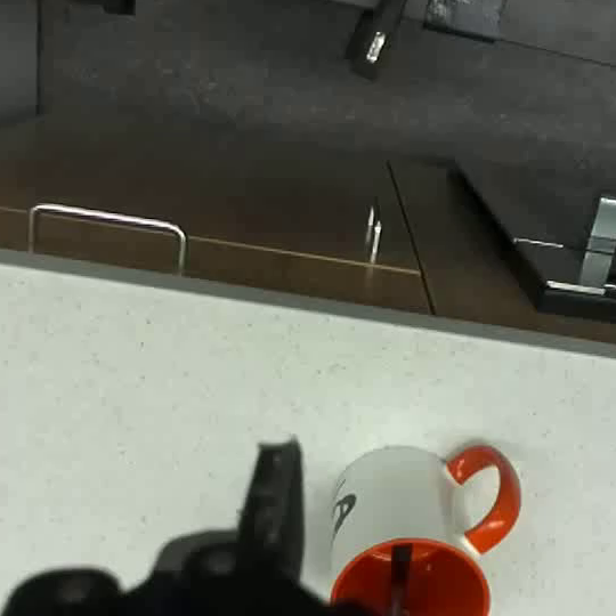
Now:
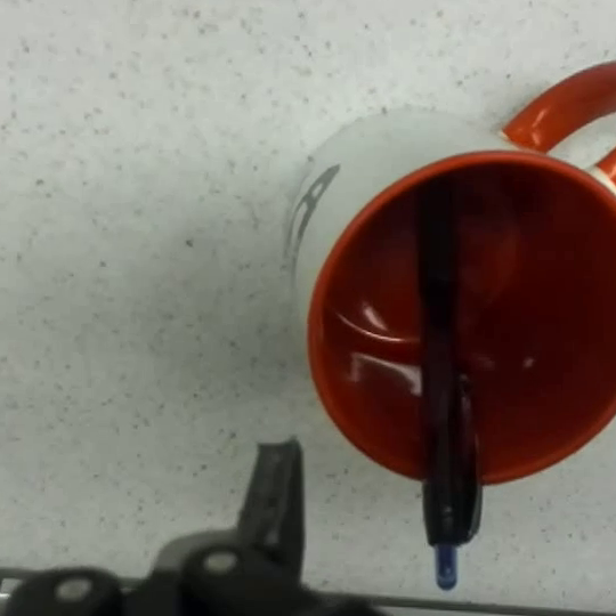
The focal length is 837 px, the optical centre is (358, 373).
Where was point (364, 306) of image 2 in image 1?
hidden
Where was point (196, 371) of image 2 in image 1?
hidden
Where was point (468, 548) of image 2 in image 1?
out of view
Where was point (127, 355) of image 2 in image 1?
hidden
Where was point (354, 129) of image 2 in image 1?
[369, 461]
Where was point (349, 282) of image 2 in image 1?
hidden
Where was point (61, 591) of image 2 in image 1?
on the gripper
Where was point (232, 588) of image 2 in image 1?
on the gripper
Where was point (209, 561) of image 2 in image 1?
on the gripper
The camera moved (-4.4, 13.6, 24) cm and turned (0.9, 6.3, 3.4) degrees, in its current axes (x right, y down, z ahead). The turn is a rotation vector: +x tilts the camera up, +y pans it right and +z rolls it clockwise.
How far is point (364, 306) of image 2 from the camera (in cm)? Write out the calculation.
Match in image 1: hidden, so can't triangulate
Depth by eye ≈ 27.6 cm
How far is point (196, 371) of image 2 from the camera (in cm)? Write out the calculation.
Match in image 1: hidden, so can't triangulate
Depth by eye ≈ 29.0 cm
